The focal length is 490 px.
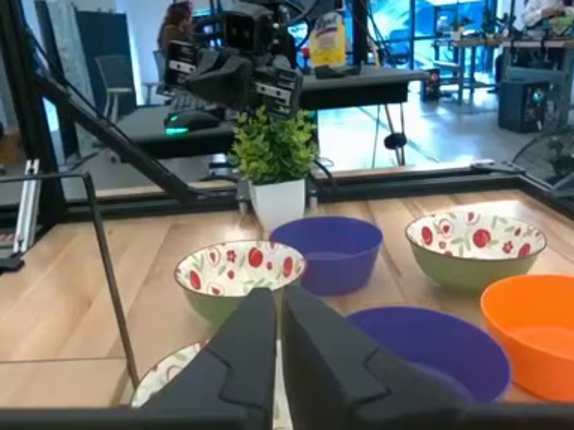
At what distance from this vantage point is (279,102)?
0.575 m

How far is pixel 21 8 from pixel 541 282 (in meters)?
0.746

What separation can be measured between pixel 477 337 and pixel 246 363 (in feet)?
1.066

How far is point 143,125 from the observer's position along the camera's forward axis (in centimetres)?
128.9

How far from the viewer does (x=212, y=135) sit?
3.765 feet

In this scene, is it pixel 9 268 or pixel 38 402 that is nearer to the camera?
pixel 38 402

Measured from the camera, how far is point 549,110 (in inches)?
166.03

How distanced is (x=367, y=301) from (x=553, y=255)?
0.240 meters

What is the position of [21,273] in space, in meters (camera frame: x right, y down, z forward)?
(-0.343, 0.076, 0.590)

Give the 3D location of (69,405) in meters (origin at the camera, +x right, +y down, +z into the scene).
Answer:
(-0.139, 0.122, 0.294)

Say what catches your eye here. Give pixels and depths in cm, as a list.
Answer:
- potted plant (273, 161): 65.7 cm

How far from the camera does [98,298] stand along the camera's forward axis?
1.702ft

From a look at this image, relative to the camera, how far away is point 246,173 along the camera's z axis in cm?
67.3

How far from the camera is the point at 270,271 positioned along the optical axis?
504 mm

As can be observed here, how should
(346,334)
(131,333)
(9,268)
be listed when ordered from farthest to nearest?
(9,268) → (131,333) → (346,334)

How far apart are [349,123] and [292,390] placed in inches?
54.55

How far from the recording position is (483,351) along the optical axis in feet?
1.132

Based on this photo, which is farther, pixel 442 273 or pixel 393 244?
pixel 393 244
